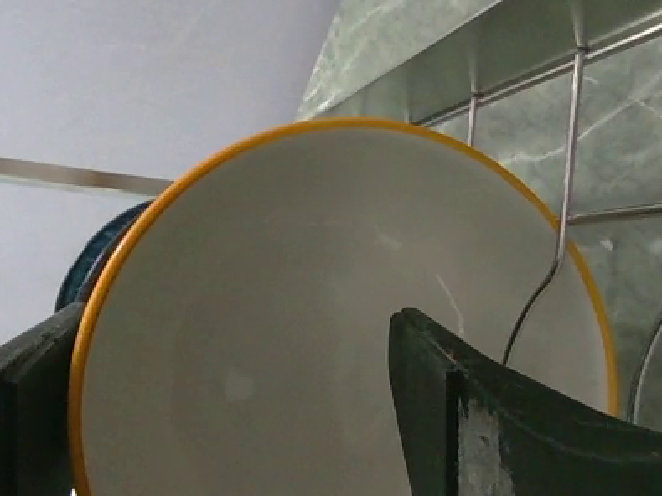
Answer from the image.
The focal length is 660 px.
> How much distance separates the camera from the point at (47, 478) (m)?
0.109
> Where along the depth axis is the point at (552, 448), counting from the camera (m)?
0.068
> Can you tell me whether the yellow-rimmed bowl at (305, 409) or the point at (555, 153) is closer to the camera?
yellow-rimmed bowl at (305, 409)
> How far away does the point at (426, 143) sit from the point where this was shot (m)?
0.139
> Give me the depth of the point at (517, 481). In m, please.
0.073
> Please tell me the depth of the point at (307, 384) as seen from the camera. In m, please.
0.143
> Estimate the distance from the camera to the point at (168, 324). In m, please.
0.128
